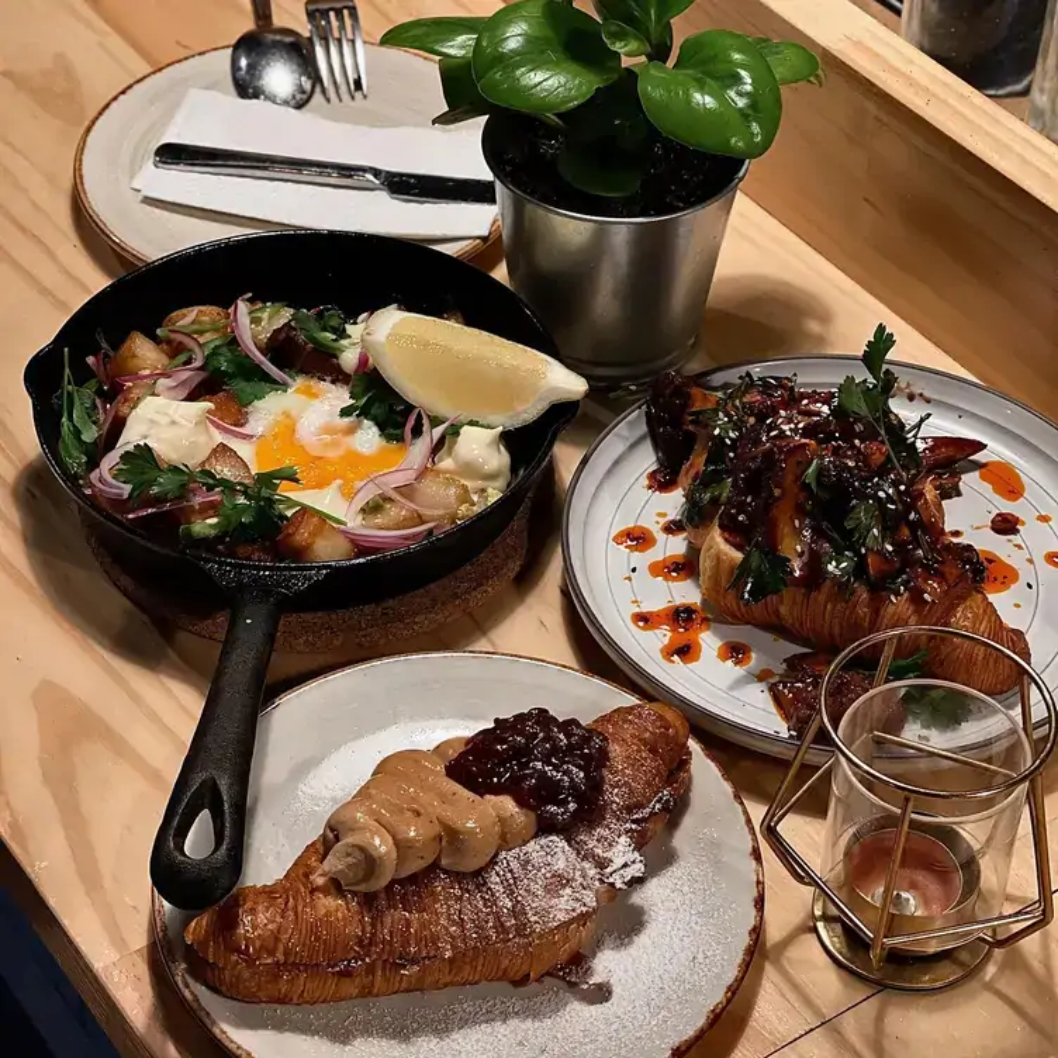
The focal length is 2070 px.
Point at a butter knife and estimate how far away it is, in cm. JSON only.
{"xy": [321, 175], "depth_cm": 97.9}
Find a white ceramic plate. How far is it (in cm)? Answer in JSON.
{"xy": [158, 107], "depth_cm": 100.6}
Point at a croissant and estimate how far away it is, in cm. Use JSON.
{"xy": [446, 902], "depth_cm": 68.7}
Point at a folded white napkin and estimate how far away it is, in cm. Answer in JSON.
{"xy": [329, 148], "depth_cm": 99.6}
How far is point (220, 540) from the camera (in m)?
0.79
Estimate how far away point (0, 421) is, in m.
0.89
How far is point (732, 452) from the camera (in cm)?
80.7
